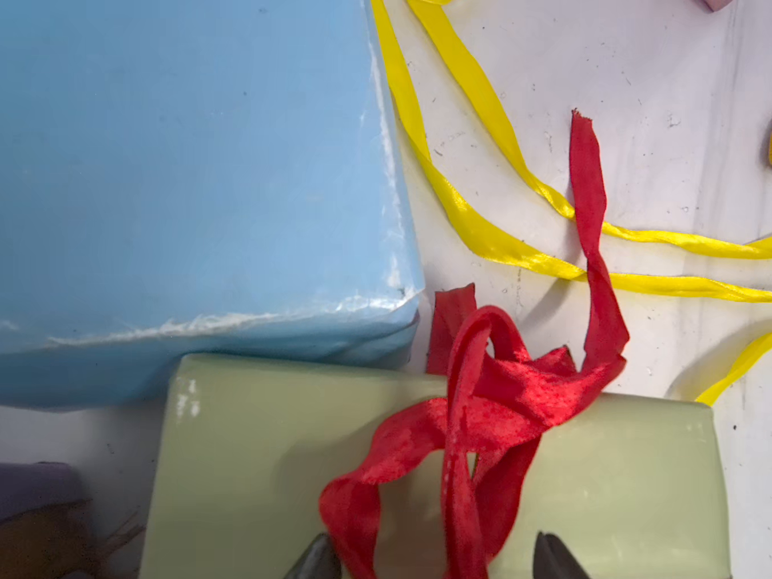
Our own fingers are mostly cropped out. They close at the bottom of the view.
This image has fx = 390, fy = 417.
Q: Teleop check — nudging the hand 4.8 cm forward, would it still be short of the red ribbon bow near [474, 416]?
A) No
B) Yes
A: A
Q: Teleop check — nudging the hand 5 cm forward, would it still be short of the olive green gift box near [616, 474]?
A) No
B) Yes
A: A
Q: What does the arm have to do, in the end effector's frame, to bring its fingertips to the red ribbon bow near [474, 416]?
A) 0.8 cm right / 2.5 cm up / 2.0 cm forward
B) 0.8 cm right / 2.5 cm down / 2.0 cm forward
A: A
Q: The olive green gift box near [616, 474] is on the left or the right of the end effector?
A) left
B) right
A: B
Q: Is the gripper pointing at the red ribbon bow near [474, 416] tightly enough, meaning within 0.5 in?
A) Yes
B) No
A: B
